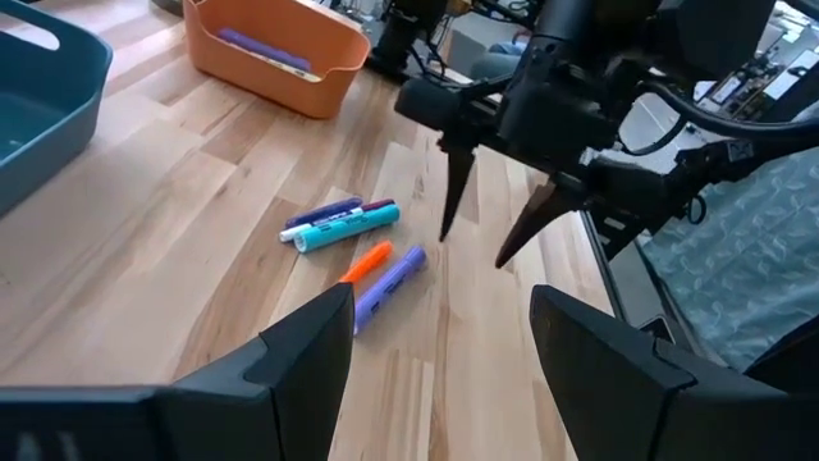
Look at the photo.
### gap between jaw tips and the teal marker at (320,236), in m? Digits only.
0.267

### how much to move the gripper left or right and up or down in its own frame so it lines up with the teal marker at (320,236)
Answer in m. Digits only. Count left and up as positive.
[0.090, -0.069]

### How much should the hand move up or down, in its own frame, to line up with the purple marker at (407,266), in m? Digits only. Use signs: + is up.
-0.102

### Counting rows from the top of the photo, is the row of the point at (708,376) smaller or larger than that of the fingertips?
larger

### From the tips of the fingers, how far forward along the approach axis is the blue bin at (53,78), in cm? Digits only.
25.4

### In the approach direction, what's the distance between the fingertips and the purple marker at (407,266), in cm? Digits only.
25.1

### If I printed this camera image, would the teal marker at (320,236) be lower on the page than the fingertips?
no

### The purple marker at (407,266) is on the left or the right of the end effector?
left

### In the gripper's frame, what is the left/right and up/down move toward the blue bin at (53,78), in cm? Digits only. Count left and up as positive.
[29.9, 6.0]

